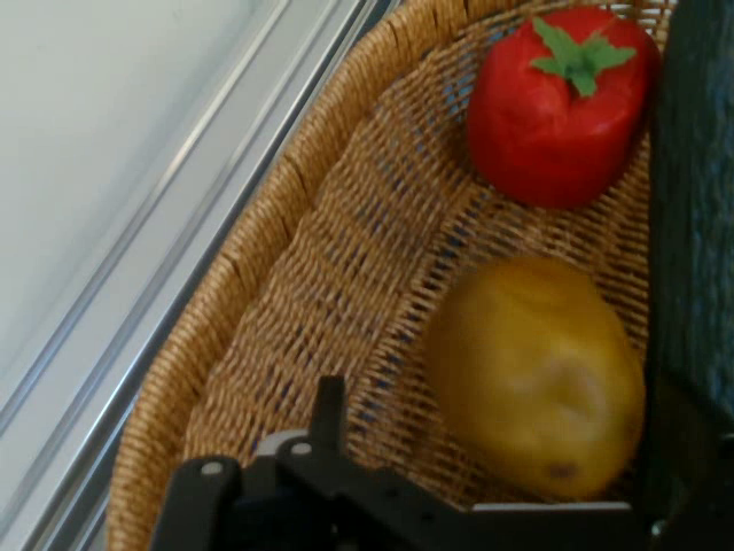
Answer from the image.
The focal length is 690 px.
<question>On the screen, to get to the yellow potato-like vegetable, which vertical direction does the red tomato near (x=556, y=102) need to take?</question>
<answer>down</answer>
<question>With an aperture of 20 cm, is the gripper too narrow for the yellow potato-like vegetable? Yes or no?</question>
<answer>no</answer>
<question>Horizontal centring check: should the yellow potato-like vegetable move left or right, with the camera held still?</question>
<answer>left</answer>
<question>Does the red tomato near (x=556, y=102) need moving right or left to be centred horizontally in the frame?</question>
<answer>left</answer>
